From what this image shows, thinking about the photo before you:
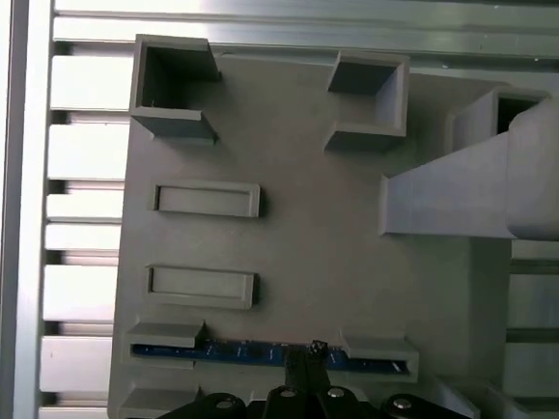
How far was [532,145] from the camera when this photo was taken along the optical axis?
78 millimetres

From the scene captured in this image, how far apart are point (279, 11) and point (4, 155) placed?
17.5 centimetres

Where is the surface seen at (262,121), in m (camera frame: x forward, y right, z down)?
(0.211, -0.009, -0.048)

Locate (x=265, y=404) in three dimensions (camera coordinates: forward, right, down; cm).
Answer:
(10.9, -0.4, 5.6)

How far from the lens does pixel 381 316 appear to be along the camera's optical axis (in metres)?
0.209

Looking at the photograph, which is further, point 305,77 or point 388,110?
point 305,77

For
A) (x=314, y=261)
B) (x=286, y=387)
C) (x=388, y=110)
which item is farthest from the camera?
(x=314, y=261)

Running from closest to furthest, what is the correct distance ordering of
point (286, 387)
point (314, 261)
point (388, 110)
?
point (286, 387) < point (388, 110) < point (314, 261)

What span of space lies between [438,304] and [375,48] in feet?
0.489

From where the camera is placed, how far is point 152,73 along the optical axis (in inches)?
7.26

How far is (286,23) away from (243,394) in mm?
209

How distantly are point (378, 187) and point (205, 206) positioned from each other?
0.095m

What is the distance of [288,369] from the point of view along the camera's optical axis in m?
0.146

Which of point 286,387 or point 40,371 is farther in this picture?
point 40,371

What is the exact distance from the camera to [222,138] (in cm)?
21.0

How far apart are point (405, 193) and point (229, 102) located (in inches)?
4.16

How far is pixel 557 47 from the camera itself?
0.223 metres

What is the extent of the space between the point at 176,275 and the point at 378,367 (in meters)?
0.112

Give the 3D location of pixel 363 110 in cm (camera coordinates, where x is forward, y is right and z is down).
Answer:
(21.1, 4.6, -5.4)

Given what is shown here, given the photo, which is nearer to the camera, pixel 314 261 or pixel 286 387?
pixel 286 387

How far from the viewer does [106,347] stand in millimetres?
210

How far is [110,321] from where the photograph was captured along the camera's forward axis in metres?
0.212

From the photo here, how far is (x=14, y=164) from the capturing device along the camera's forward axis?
0.214 meters
